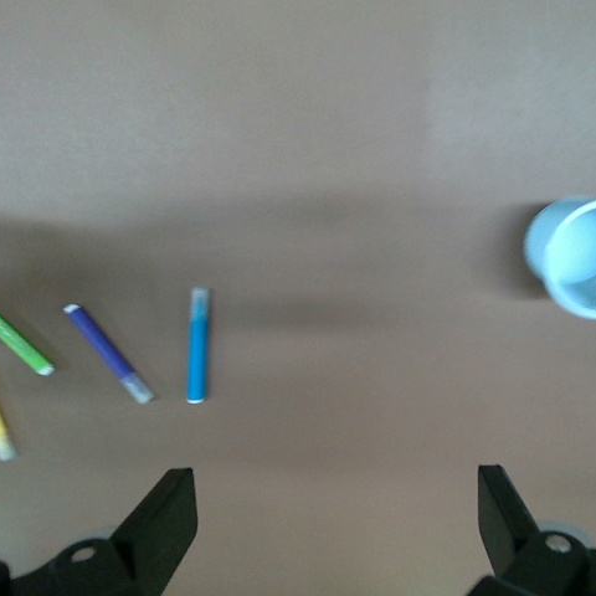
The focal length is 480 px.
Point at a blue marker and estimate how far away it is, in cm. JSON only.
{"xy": [199, 298], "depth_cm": 50.3}
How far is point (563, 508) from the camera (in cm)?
52.1
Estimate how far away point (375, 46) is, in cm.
41.5
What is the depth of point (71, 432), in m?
0.58
